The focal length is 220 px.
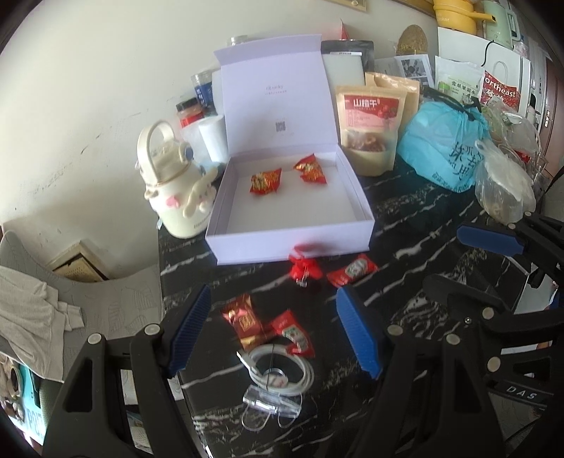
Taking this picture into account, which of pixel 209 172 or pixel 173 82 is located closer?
pixel 209 172

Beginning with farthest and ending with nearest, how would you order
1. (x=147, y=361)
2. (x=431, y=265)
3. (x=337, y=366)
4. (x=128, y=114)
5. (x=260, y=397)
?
(x=128, y=114) → (x=431, y=265) → (x=337, y=366) → (x=260, y=397) → (x=147, y=361)

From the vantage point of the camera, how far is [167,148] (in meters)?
0.27

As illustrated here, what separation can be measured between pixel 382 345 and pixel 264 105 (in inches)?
17.04

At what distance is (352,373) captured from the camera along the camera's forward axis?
0.592 ft

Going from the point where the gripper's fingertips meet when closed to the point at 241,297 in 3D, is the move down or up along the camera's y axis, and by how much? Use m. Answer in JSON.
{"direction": "down", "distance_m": 0.052}

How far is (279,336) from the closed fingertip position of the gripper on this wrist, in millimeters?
132

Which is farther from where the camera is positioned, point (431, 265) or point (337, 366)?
point (431, 265)

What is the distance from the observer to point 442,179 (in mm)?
329

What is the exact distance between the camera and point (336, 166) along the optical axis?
16.27 inches

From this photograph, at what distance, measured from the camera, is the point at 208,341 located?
0.23 meters

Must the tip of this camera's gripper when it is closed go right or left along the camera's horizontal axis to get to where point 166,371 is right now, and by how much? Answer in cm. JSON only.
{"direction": "left", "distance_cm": 3.8}

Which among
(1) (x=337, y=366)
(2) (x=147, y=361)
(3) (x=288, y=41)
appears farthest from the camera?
(3) (x=288, y=41)

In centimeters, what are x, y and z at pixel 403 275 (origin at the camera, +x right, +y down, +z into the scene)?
(17.2, 6.6, 24.7)

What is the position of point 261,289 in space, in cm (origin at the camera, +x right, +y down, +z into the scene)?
(-1.8, 8.1, 27.2)

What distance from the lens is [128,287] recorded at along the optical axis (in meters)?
0.62

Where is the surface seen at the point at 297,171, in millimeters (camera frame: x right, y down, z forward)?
(47, -113, 434)

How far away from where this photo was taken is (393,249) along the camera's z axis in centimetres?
27.8

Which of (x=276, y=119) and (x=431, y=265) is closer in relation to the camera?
(x=431, y=265)

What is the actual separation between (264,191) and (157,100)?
16.15 inches

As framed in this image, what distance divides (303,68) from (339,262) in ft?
1.26

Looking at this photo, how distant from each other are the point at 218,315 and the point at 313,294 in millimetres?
123

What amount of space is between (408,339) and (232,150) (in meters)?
0.42

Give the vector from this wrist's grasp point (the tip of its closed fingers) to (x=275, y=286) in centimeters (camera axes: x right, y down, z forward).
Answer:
(0.1, 4.2, 14.2)

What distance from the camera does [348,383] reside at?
0.569ft

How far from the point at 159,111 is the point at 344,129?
0.48 m

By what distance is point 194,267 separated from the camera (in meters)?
0.31
